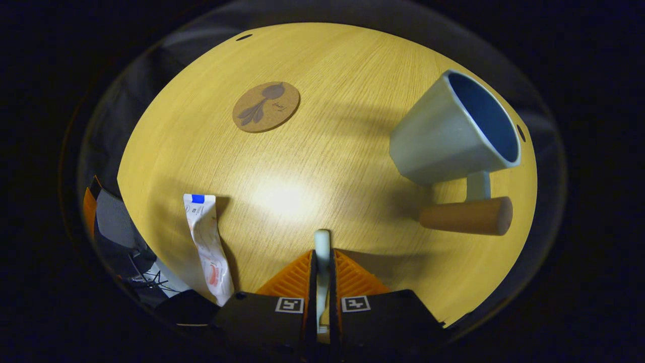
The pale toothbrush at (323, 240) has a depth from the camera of 0.134 meters.
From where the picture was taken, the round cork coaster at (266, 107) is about 0.158 meters away.
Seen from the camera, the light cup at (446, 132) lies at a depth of 0.066 meters.
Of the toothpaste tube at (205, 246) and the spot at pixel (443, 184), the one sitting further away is the spot at pixel (443, 184).
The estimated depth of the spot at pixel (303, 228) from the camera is 0.145 meters.
